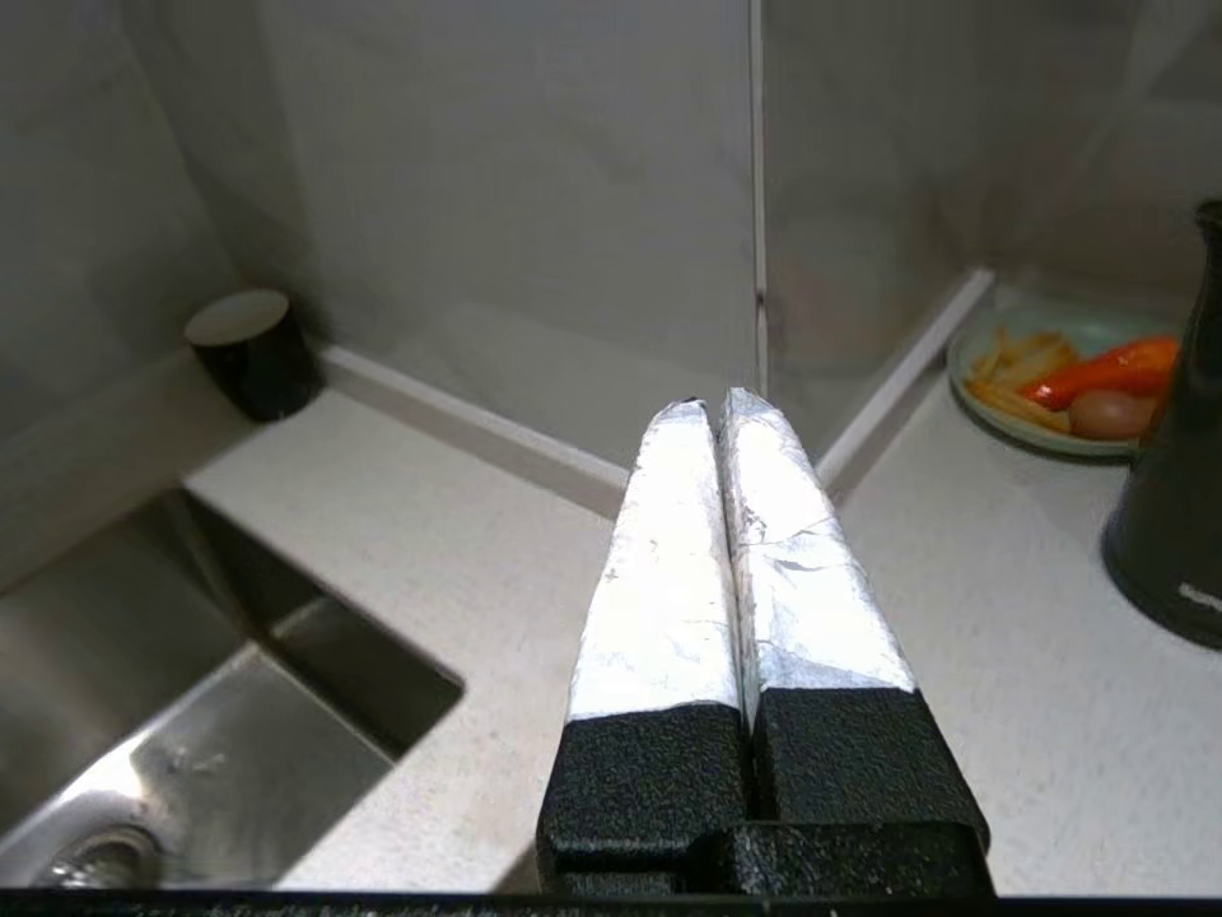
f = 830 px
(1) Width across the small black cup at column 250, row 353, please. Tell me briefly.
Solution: It's about 0.087 m across.
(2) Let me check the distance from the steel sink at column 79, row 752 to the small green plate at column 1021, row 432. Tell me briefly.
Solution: Straight line: 0.857 m.
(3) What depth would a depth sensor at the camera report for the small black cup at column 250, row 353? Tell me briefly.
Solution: I'd say 0.722 m.
